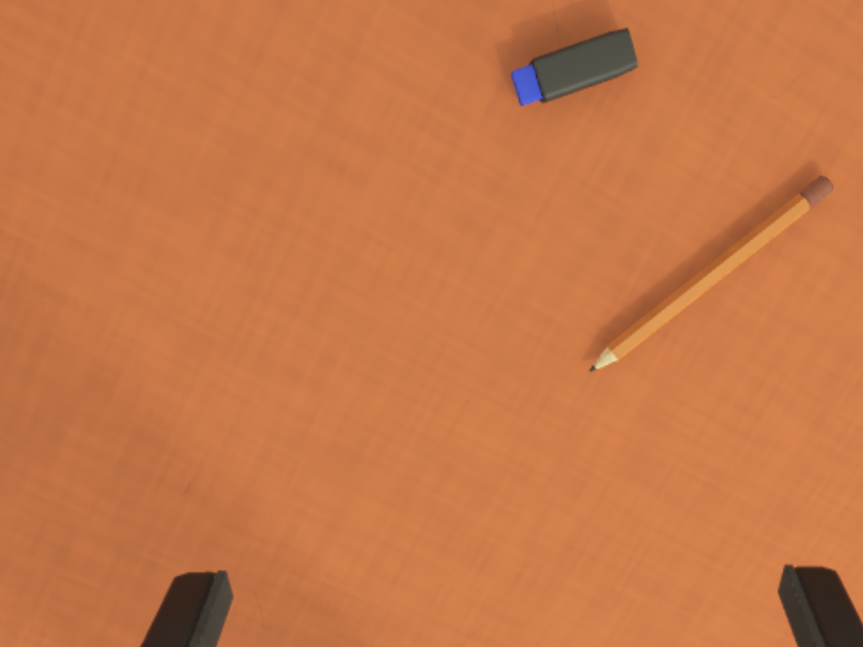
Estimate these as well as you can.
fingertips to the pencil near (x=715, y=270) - 21.0 cm
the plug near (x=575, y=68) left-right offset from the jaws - right 2.5 cm
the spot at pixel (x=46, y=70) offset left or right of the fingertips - left 15.1 cm
